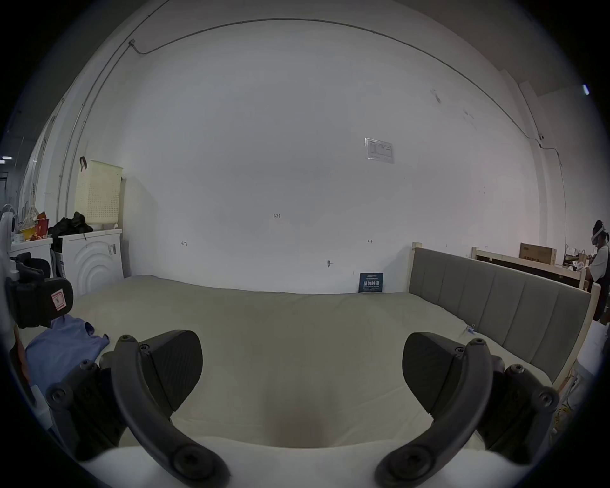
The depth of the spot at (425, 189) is 113.6 cm.
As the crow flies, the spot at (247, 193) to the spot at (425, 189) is 127.7 cm.
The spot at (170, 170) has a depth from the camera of 99.4 cm.
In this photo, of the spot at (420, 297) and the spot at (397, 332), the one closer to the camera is the spot at (397, 332).
